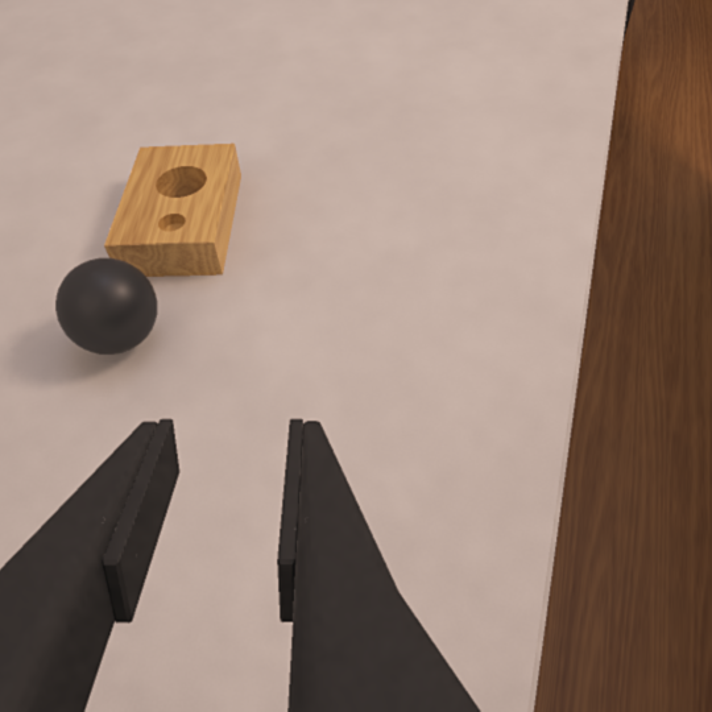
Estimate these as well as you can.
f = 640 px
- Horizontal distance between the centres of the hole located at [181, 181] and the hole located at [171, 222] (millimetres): 33
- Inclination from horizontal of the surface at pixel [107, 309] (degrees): 51
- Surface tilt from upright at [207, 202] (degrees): 90
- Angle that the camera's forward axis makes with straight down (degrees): 38
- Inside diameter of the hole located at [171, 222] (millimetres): 14
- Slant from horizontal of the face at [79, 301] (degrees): 37
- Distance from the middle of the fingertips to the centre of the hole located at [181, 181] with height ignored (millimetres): 231
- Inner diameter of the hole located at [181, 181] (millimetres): 27
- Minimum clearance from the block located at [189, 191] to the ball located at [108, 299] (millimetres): 19
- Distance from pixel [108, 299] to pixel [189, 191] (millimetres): 117
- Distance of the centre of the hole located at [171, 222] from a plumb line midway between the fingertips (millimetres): 200
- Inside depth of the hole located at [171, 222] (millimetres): 6
